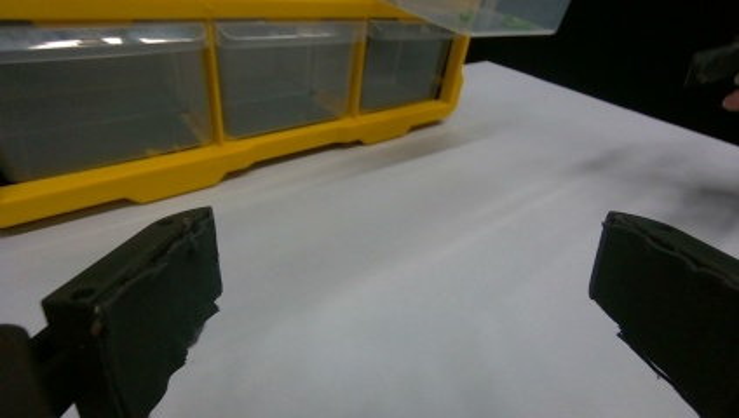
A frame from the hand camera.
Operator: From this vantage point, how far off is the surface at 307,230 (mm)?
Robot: 244 millimeters
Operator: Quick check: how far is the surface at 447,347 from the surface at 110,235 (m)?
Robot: 0.198 meters
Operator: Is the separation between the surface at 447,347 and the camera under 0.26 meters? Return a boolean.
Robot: True
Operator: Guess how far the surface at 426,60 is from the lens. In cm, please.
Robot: 36.4 centimeters
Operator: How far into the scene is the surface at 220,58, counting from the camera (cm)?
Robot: 23.9 centimeters
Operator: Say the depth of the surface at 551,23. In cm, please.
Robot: 28.4 centimeters
